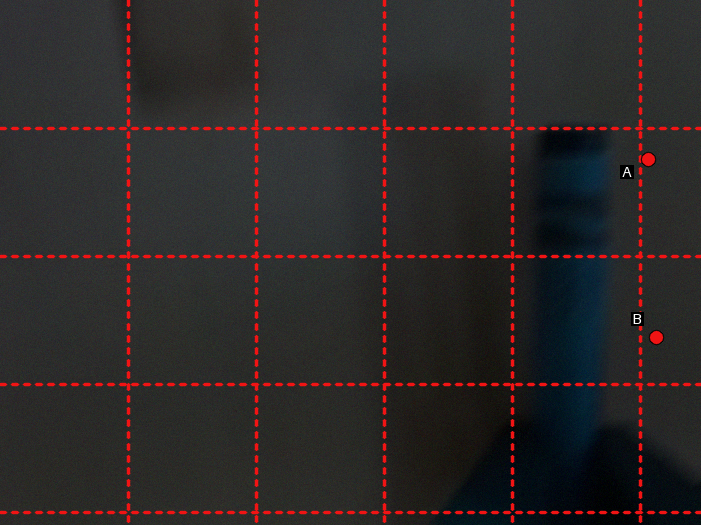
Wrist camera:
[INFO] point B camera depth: 4 in
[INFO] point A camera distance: 4 in
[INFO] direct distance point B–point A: 1 in
